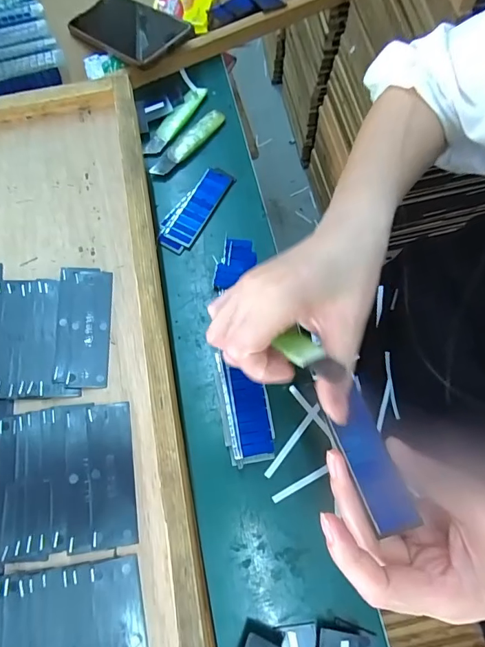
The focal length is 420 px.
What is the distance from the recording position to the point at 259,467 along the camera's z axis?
13.53 inches

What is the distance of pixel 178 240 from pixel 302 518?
27.1 cm

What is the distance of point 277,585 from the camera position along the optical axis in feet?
1.029

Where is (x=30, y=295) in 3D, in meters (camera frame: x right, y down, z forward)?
(-0.165, -0.021, 0.315)

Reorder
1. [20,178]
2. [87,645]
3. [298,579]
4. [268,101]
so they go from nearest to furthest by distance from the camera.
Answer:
[87,645] < [298,579] < [20,178] < [268,101]

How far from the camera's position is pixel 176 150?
44.4 centimetres

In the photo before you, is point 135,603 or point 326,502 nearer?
point 135,603

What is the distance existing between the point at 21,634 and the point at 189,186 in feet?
1.275

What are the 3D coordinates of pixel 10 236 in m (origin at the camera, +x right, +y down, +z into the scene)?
(-0.195, -0.072, 0.339)

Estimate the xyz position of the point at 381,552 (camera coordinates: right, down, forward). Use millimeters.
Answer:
(74, 124, 228)

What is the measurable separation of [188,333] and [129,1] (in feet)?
1.388

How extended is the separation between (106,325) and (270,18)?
1.370 ft

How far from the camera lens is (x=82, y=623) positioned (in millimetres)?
243

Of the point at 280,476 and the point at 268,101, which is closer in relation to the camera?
the point at 280,476

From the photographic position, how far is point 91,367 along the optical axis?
0.302m

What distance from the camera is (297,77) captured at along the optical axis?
1155 millimetres

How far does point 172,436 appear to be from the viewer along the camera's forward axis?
27.0 cm

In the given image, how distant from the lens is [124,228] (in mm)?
340

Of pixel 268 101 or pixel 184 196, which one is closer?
pixel 184 196

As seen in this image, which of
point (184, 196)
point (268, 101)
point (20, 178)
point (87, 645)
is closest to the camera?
point (87, 645)

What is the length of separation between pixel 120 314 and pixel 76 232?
0.279 feet

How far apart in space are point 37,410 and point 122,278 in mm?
117

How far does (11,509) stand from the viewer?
0.866 ft
